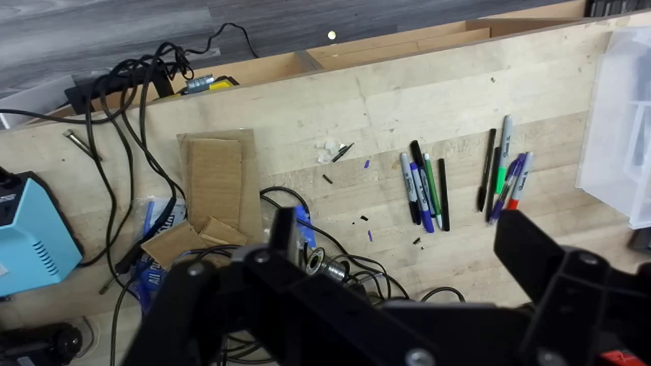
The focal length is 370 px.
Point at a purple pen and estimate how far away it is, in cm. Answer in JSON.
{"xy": [516, 165], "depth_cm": 62.9}
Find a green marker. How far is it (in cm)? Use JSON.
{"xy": [428, 161], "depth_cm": 60.3}
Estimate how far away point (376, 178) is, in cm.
60.7
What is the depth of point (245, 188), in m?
0.555
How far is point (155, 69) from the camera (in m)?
0.558
